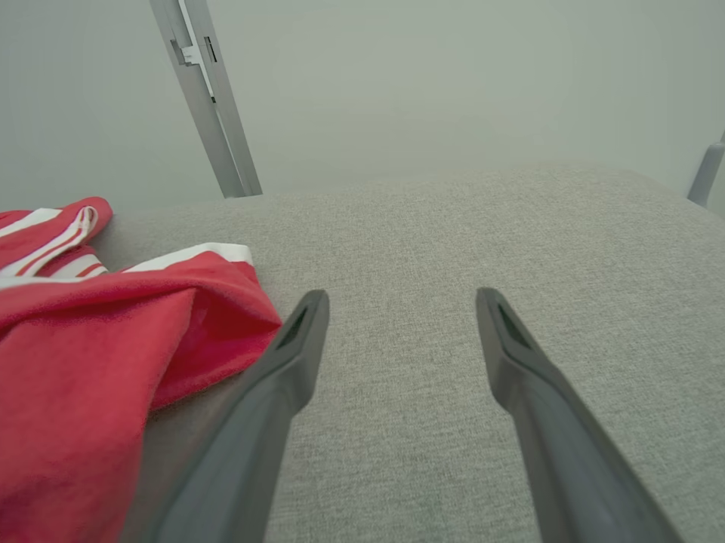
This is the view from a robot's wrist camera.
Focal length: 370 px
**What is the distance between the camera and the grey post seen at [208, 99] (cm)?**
The depth is 62.9 cm.

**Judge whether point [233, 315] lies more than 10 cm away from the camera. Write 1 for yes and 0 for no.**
1

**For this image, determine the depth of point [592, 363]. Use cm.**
I'd say 18.5 cm.

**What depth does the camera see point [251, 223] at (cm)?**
34.4 cm from the camera.

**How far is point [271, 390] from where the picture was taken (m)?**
Estimated at 0.077 m.

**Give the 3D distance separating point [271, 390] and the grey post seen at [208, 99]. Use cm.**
Around 67.7 cm.

